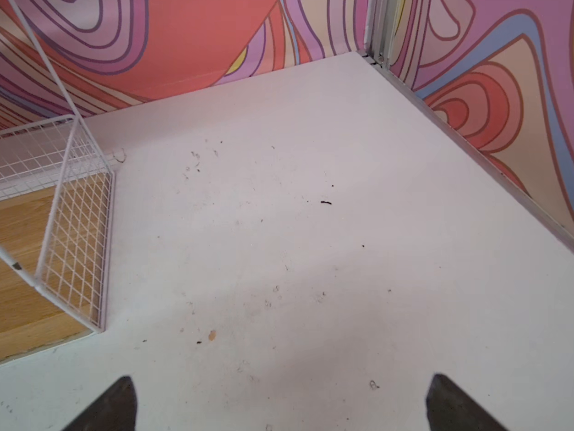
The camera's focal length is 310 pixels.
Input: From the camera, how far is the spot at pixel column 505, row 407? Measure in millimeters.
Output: 208 millimeters
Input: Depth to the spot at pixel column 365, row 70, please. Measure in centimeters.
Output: 49.0 centimeters
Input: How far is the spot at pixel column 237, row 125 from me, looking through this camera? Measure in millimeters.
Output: 427 millimeters
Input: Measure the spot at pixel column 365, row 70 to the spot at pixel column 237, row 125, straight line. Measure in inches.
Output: 8.8 inches
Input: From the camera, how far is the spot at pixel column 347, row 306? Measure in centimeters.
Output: 25.8 centimeters
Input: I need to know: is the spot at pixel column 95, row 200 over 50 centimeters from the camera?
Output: No
